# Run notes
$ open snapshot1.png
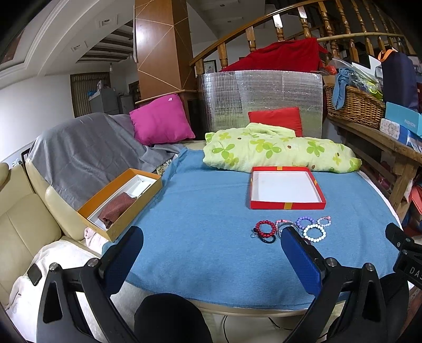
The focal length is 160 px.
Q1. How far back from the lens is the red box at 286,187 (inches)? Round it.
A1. 23 in

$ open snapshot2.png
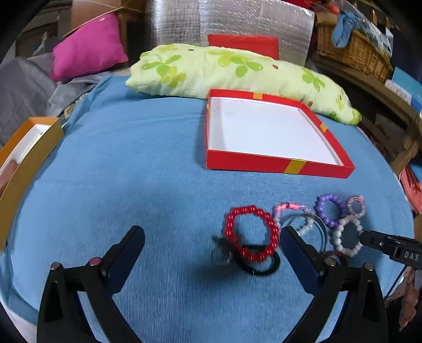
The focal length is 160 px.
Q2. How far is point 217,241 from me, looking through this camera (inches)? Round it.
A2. 6 in

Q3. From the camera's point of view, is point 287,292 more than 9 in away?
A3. nope

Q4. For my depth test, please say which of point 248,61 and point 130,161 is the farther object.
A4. point 248,61

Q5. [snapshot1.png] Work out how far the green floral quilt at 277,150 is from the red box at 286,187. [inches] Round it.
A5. 7 in

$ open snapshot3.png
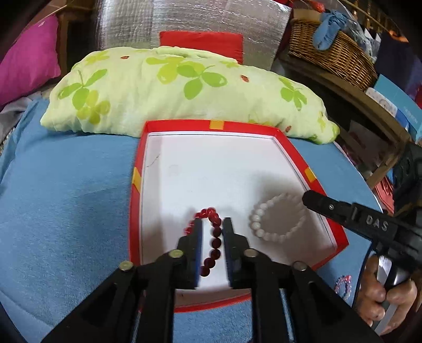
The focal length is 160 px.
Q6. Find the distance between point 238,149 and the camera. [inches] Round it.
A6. 11 in

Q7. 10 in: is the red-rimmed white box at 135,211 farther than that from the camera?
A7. nope

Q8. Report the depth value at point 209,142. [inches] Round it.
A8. 11 in

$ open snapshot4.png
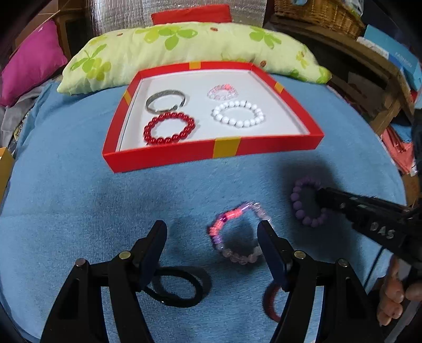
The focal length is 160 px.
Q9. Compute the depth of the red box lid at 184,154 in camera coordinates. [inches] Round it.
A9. 6 in

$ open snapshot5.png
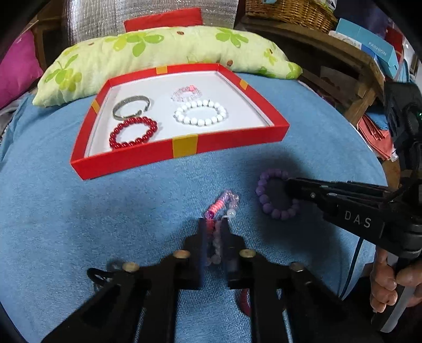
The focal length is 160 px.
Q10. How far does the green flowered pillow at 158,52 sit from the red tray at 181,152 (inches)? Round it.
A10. 11 in

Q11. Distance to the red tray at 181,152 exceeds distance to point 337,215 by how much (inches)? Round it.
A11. 4 in

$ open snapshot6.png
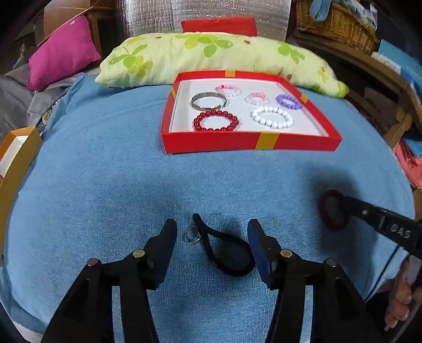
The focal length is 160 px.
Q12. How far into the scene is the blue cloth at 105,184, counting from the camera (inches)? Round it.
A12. 7 in

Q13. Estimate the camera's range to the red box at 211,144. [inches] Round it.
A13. 7 in

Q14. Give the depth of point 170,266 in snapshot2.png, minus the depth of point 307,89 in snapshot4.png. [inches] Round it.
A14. -8 in

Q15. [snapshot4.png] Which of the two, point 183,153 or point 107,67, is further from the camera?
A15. point 107,67

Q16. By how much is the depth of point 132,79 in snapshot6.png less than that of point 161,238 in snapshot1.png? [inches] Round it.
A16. 5 in

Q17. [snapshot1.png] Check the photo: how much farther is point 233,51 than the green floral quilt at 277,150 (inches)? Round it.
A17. 103 in

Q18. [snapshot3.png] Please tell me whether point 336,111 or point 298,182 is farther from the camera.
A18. point 336,111

